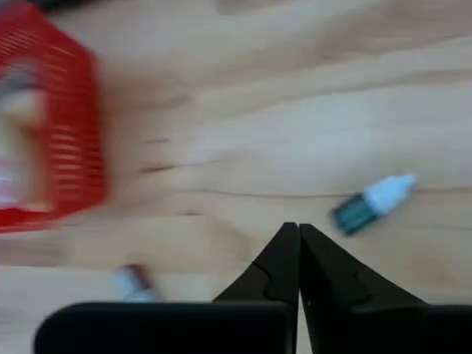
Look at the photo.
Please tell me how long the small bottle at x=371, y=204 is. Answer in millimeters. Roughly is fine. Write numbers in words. forty-nine millimetres
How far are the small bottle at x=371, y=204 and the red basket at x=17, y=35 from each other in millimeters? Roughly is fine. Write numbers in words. two hundred seventy-one millimetres
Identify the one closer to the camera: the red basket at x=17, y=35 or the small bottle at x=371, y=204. the small bottle
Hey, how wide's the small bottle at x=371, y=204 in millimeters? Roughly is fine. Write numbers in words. eighteen millimetres
